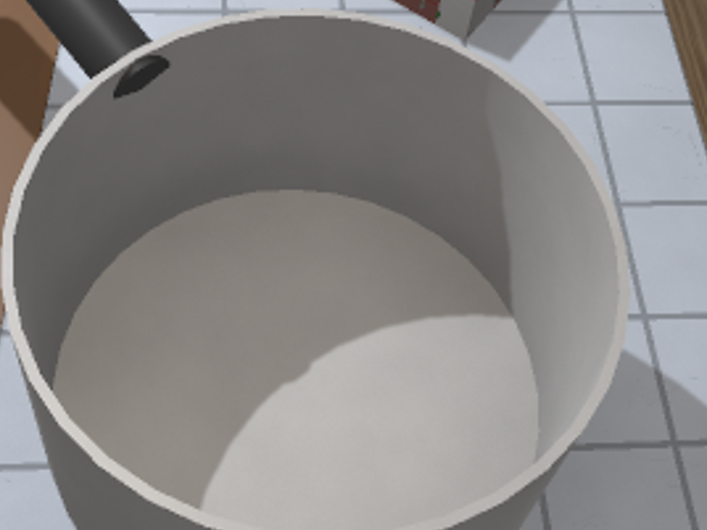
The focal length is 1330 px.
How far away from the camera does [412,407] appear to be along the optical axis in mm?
439

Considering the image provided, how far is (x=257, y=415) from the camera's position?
1.417ft

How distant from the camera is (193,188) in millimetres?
461

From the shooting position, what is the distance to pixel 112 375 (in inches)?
17.08

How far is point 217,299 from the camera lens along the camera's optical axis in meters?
0.452

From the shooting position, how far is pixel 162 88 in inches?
16.01

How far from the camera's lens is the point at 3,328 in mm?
443

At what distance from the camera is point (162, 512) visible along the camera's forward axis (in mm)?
322

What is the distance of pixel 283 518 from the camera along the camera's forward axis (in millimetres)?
415

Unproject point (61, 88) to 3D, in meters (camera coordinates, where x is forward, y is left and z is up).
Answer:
(0.498, 0.111, 0.067)
